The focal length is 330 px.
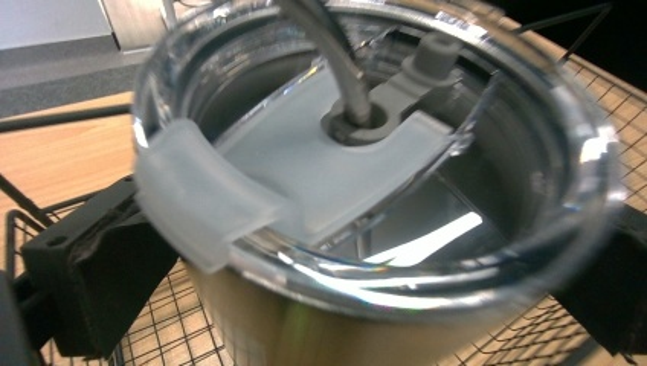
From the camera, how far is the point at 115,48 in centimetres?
143.8

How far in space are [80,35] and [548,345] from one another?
179.4cm

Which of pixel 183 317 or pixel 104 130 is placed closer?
pixel 183 317

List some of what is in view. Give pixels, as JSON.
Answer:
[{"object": "lidded tumbler", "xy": [366, 189]}]

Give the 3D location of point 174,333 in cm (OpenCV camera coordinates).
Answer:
(-8.3, 8.3, 18.3)

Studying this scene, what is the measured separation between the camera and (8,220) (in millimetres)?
126

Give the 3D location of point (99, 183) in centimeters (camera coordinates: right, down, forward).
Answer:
(-16.5, 0.0, 24.3)

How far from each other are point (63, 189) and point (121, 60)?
143.1 centimetres

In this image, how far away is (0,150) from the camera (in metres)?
0.25

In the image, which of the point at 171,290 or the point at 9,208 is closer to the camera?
the point at 171,290

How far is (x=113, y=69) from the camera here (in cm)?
134.8

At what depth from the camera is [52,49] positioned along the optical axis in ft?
4.53

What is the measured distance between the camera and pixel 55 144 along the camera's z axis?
26.2 cm

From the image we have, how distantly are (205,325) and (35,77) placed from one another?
1.58 meters

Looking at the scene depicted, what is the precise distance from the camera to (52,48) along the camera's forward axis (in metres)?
1.39

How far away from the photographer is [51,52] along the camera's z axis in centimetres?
136.6

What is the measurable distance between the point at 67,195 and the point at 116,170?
36mm

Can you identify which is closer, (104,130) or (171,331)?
(171,331)
